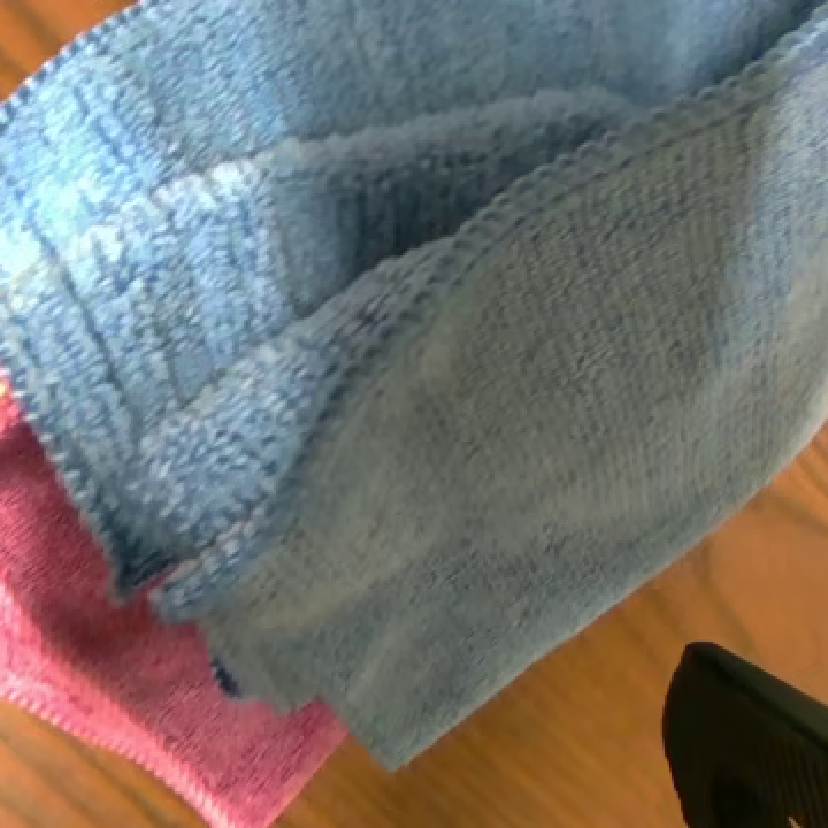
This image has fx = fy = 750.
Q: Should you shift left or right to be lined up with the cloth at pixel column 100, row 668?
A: Left.
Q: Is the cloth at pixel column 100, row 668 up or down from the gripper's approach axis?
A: Down.
